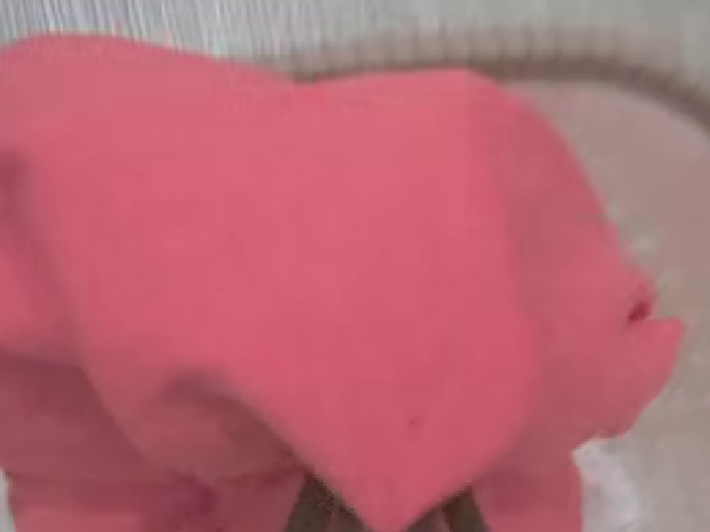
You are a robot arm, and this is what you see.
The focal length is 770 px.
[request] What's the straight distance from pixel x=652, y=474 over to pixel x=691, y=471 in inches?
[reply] 0.7 inches
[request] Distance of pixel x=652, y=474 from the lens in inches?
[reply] 9.5 inches
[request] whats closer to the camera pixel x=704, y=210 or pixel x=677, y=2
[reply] Pixel x=704, y=210
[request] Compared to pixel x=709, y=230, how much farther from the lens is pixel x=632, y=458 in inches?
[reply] 2.3 inches
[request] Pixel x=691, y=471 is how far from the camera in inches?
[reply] 8.8 inches
